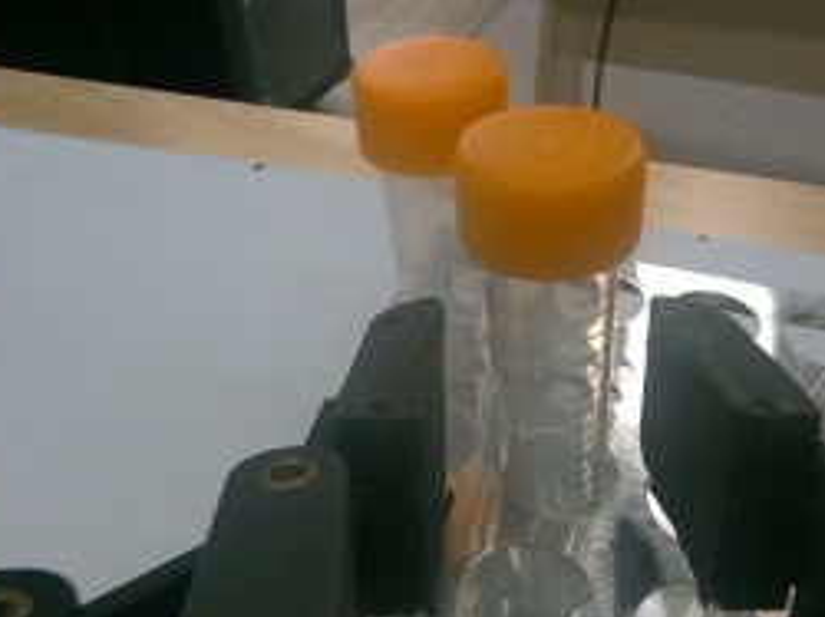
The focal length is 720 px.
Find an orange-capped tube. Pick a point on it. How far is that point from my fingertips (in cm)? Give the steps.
Where the fingertips would meet: at (551, 408), depth ≈ 11.2 cm
Orange-capped tube: at (549, 160), depth ≈ 7.4 cm
Forward = object depth - fingertip depth = 7.4 - 11.2 = -3.8 cm
Right of the fingertips ≈ -0.3 cm
Down from the fingertips ≈ -2.8 cm
Straight-line distance = √(forward² + right² + down²) = √((-3.8)² + (-0.3)² + (-2.8)²) = 4.7 cm
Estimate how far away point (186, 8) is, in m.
1.267
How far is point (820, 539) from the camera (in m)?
0.075
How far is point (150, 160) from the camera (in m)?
0.331
